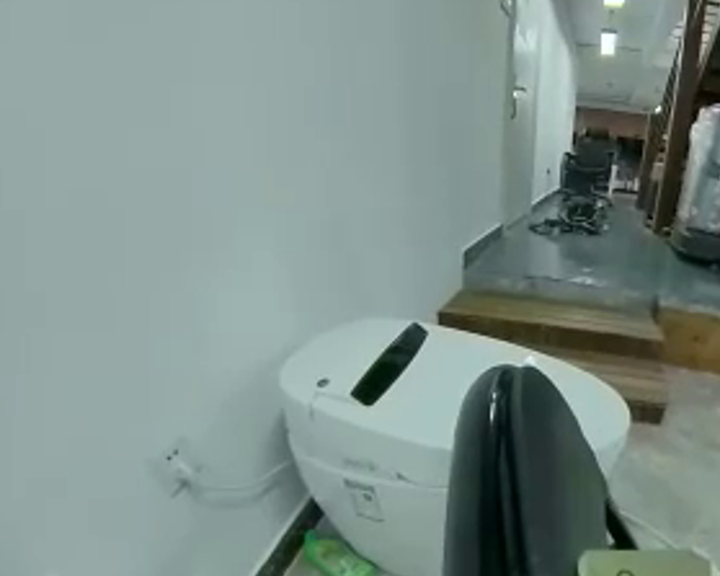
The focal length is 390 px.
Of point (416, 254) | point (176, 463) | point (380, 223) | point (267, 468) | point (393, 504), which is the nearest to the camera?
point (393, 504)

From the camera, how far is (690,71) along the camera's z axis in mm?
2470

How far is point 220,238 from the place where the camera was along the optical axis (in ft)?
2.687

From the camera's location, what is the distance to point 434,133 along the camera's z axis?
164.6 cm

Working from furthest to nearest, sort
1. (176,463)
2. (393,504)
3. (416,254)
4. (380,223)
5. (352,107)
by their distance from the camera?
(416,254), (380,223), (352,107), (176,463), (393,504)

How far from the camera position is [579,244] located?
2.523 metres

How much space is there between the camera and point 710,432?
958 millimetres

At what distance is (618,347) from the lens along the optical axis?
54.86 inches

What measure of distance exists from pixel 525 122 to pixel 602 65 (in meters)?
3.814

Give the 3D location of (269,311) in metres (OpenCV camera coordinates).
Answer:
(-0.199, 0.047, 0.935)

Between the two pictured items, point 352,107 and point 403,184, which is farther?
point 403,184

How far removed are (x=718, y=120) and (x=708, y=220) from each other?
0.682 meters

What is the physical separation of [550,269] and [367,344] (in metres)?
1.550

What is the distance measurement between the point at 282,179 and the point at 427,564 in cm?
90.1

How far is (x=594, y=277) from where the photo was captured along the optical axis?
182.7cm

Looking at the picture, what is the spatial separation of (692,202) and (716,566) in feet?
8.019

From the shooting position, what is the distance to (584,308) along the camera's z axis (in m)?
1.647

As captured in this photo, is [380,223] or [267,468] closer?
[267,468]

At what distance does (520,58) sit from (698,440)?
2.814m

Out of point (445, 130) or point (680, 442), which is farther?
point (445, 130)

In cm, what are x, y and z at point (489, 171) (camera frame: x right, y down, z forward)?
(72.4, -73.2, 237.1)

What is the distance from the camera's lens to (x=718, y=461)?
0.829 metres

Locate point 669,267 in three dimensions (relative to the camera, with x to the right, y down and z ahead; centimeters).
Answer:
(180.3, -25.4, 193.0)
